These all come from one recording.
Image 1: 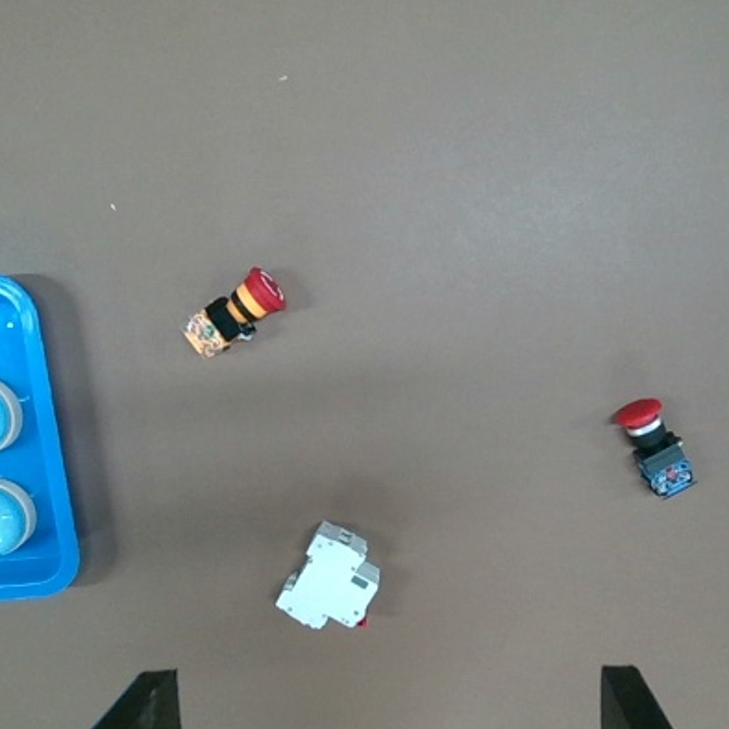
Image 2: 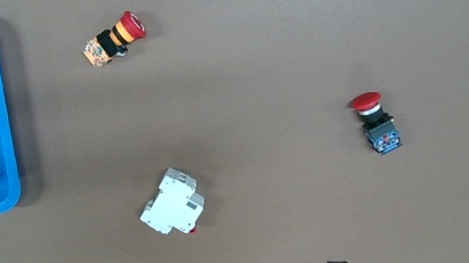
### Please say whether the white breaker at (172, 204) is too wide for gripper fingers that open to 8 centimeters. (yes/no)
No

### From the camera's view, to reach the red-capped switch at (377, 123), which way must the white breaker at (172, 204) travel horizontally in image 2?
Right

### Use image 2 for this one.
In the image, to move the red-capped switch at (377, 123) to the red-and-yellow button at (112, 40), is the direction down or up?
Up

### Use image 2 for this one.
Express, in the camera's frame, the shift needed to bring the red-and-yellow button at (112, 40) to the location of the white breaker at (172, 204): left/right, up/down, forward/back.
7.2 centimeters to the right, 21.3 centimeters down and 3.4 centimeters forward

